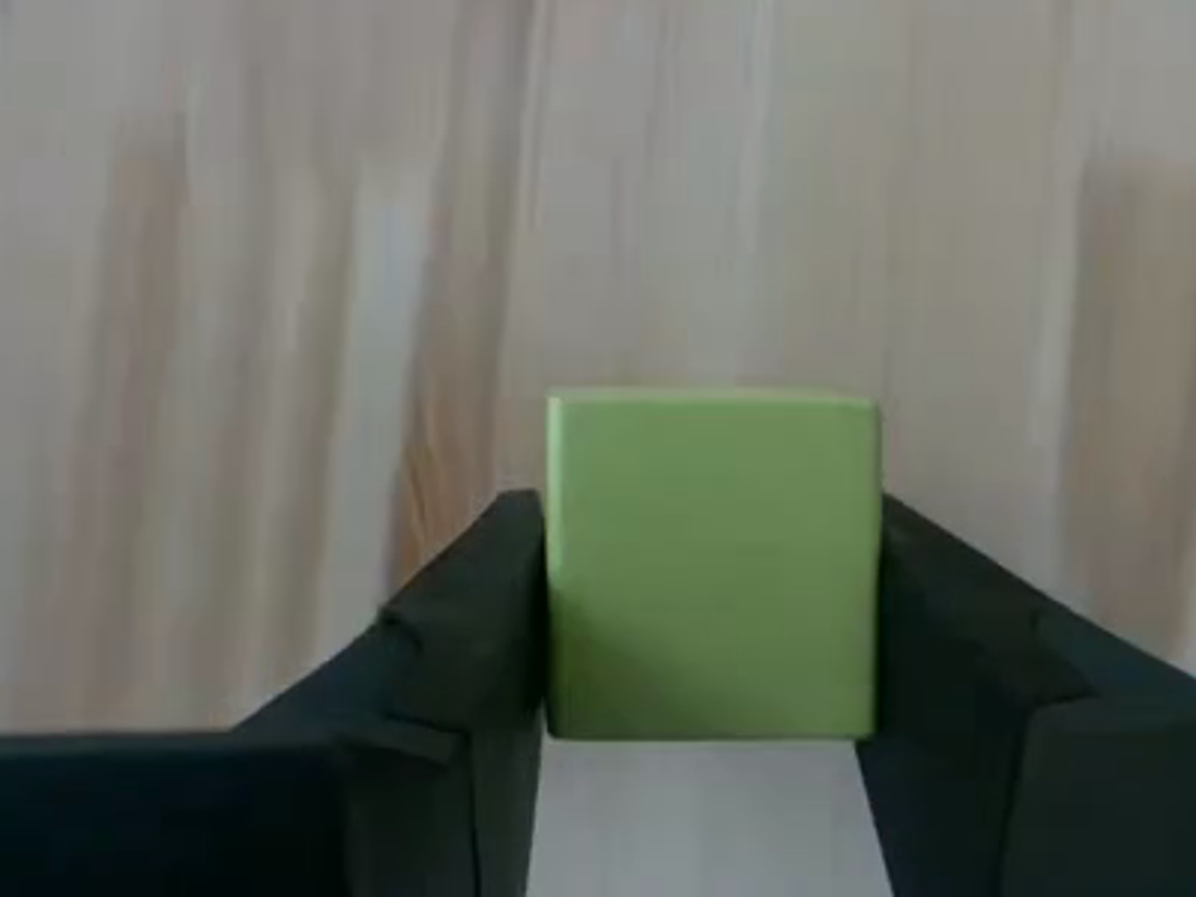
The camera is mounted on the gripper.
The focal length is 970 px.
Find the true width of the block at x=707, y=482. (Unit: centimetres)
2.9 cm

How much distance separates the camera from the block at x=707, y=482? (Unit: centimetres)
About 8.4 cm.

